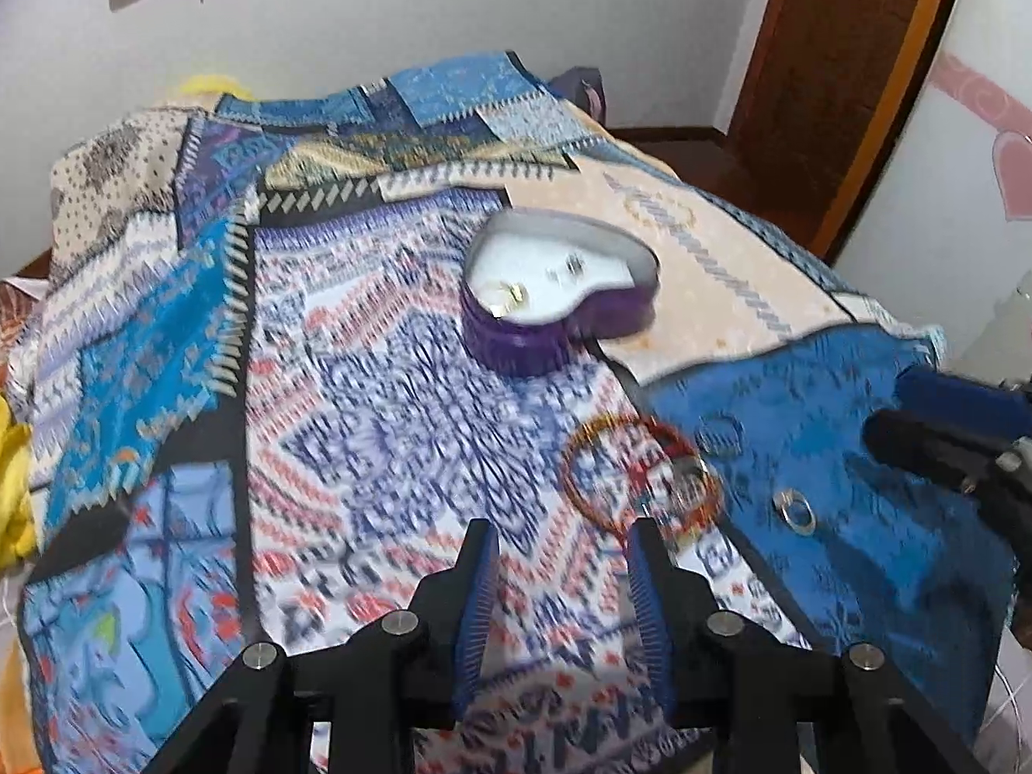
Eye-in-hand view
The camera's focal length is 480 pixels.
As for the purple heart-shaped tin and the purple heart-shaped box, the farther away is the purple heart-shaped tin.
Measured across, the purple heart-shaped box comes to 0.096 meters.
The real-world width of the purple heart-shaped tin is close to 0.096 meters.
